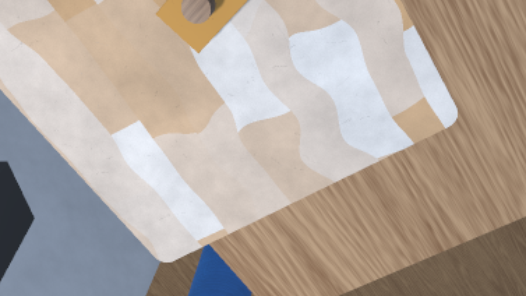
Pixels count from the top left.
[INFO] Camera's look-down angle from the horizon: 61°
